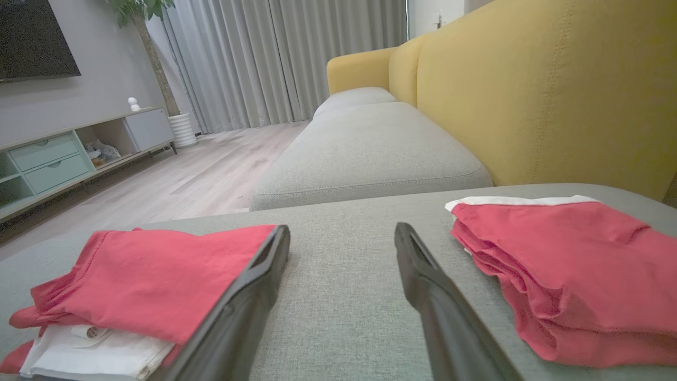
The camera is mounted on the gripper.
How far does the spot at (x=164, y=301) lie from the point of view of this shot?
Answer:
20.6 centimeters.
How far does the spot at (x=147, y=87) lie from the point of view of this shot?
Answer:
281.7 centimeters.
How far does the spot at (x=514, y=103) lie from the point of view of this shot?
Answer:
49.6 centimeters.
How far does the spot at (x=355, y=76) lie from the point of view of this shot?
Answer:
255.1 centimeters.
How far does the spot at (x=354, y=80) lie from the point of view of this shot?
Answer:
257.3 centimeters.
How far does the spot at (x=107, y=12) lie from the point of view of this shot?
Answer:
237.5 centimeters.
